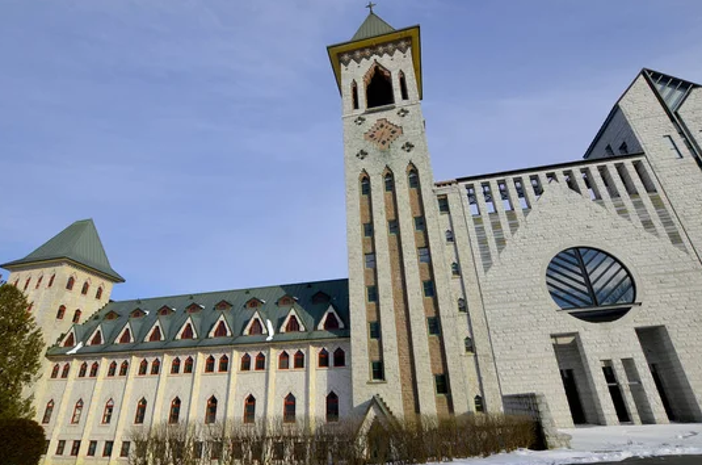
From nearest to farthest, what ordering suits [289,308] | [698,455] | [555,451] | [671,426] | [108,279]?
[698,455]
[555,451]
[671,426]
[289,308]
[108,279]

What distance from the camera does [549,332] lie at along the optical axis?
24704mm

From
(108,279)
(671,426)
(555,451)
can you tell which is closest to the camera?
(555,451)

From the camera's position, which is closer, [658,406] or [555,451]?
[555,451]

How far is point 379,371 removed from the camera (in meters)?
25.5

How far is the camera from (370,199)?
31.0 meters

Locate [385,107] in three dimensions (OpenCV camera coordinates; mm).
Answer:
(3301, -12210, 34123)

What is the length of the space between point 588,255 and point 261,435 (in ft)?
84.6

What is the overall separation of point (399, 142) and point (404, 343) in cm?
1757

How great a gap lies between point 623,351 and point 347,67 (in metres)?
34.3

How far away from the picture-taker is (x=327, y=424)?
1636cm

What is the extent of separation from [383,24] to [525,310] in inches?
1301

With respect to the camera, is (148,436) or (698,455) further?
(148,436)

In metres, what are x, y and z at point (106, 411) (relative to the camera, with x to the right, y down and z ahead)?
(-21.83, 15.97, 31.56)

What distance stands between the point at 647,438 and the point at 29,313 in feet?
158

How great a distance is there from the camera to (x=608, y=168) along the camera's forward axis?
29940mm

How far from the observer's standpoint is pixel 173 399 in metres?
30.5

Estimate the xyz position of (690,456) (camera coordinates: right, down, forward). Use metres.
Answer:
(12.06, 7.93, 13.01)

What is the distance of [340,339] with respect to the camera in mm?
29123

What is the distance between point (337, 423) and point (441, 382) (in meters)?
10.1

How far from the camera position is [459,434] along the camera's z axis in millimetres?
15806

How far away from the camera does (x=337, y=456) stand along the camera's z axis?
15092 mm

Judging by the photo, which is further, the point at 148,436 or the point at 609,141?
the point at 609,141
